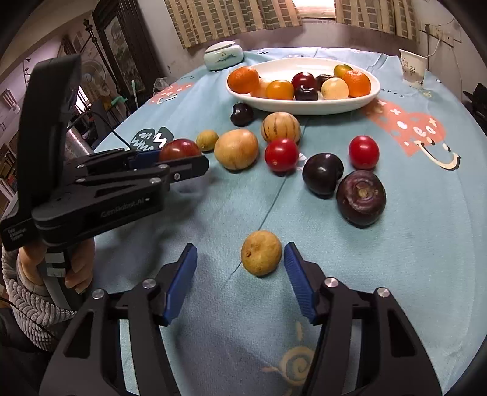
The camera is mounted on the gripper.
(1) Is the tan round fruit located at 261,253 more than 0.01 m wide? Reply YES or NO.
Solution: YES
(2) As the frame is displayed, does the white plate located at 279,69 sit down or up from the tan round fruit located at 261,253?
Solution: up
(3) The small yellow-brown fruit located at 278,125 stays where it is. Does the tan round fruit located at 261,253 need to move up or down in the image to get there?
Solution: up
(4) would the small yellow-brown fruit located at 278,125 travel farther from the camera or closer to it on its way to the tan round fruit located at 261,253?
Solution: closer
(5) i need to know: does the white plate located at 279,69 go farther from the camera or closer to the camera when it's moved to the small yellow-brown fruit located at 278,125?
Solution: closer
